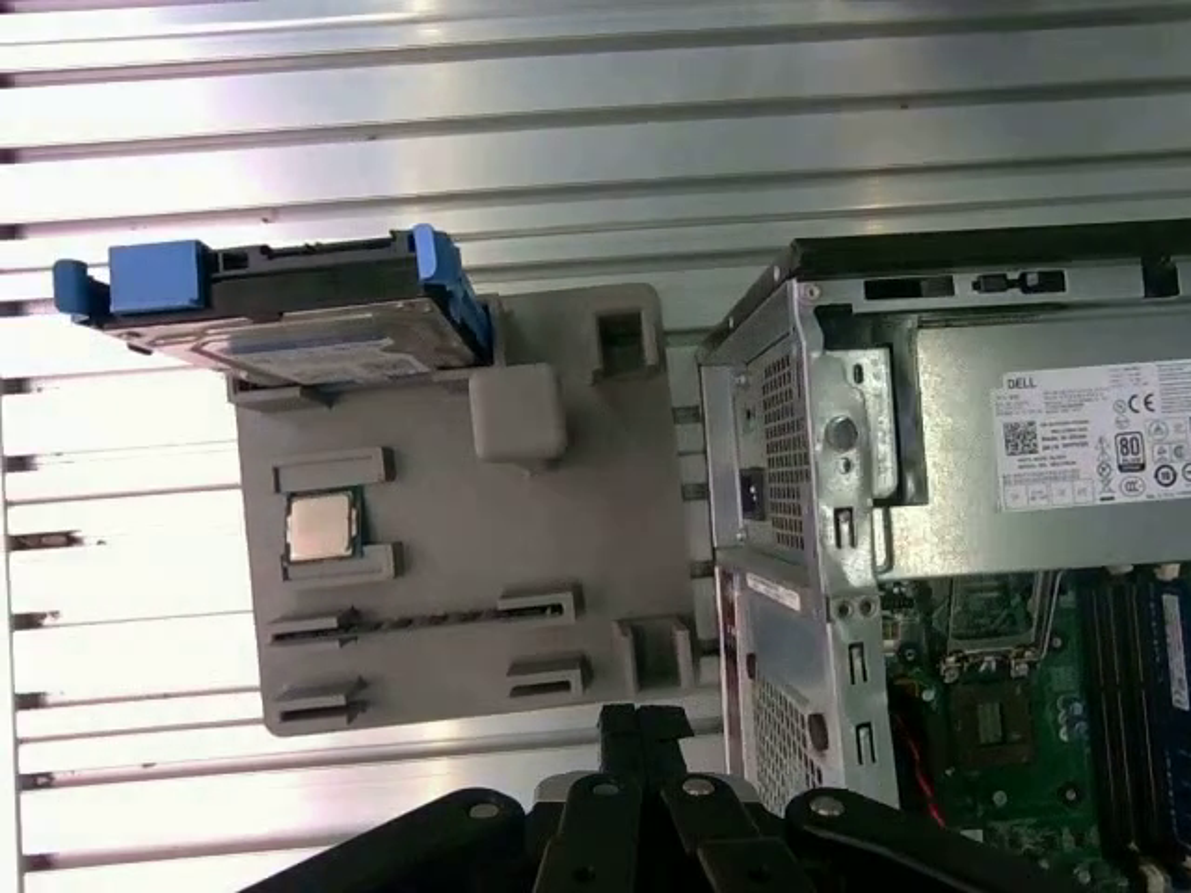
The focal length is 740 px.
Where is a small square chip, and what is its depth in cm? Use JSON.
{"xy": [321, 529], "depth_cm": 35.6}
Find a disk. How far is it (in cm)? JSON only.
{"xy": [280, 307], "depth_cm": 22.3}
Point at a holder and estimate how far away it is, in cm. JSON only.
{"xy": [447, 540], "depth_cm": 36.6}
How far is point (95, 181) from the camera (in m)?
0.38
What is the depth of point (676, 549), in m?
0.37
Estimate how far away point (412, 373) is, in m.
0.34
